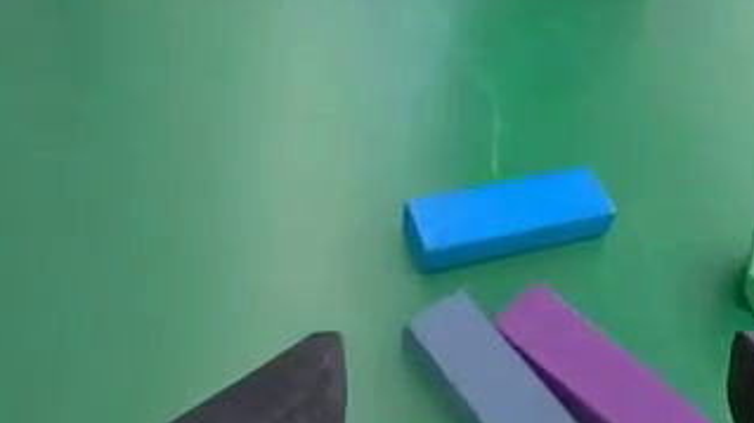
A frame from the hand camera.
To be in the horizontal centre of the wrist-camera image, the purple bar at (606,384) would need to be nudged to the left.
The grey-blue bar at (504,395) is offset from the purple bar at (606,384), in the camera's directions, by 0.03m to the left, 0.00m down and 0.01m back.
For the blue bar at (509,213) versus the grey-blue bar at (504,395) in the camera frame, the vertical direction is up.
